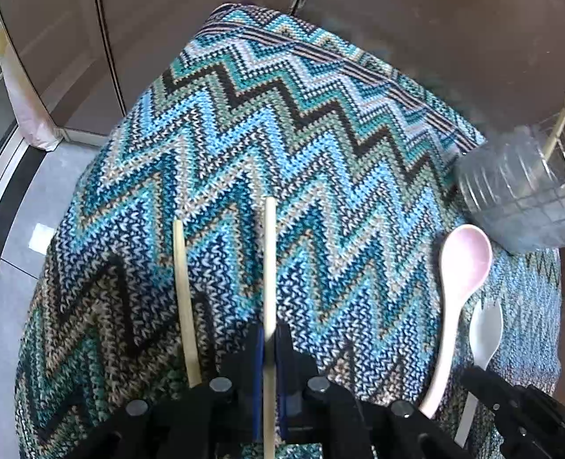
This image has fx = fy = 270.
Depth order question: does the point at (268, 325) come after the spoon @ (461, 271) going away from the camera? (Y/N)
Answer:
N
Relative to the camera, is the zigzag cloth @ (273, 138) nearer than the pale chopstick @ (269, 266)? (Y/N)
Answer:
N
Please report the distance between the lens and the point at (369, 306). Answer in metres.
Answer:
~0.149 metres
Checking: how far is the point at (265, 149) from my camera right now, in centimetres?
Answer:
~15.8 centimetres
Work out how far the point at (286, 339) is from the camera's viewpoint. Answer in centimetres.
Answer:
~10.3 centimetres
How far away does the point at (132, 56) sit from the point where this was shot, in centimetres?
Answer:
~30.1 centimetres
